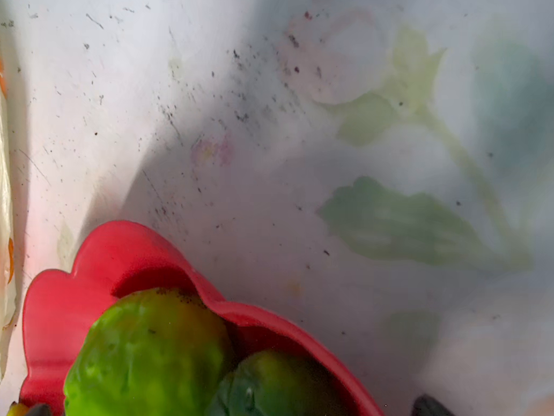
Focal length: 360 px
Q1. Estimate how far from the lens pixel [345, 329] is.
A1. I'd say 15.0 cm.

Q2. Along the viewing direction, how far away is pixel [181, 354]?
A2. Looks like 12.9 cm.

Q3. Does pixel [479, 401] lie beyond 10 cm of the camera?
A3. yes

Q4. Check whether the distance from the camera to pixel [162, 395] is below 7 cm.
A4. no

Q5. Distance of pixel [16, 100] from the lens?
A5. Maybe 25.8 cm.

